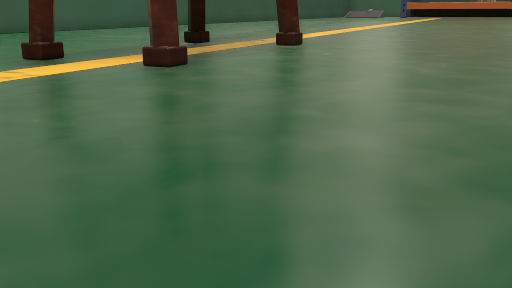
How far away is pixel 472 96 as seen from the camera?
0.312 meters

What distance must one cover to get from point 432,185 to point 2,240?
12.4 cm

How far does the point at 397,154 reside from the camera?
0.616 ft

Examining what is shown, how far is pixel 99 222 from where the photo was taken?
129 millimetres

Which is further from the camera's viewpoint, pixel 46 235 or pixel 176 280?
pixel 46 235

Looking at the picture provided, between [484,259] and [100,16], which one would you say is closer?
[484,259]

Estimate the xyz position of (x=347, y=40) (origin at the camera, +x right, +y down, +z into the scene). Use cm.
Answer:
(16.9, -19.1, 89.4)

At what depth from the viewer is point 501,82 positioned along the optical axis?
37.1 centimetres

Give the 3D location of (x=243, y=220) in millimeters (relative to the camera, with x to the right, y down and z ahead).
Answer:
(-3, 20, 129)

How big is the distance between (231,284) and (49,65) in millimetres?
469

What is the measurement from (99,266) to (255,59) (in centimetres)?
46.6

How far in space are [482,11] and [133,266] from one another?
3.938m

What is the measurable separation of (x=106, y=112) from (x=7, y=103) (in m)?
0.075

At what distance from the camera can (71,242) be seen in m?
0.118

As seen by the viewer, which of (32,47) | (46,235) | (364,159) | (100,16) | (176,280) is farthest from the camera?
(100,16)

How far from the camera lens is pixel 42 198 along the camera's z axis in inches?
5.72

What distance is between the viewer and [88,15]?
147.3 cm

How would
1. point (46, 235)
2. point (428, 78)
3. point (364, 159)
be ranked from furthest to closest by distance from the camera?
point (428, 78) > point (364, 159) > point (46, 235)

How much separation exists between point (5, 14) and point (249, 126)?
48.00 inches

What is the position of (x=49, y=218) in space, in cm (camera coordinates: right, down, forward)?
(-5.6, 2.0, 13.1)

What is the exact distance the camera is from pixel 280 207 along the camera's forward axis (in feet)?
0.452

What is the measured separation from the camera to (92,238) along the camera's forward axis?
0.392 feet

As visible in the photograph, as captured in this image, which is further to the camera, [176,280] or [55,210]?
[55,210]
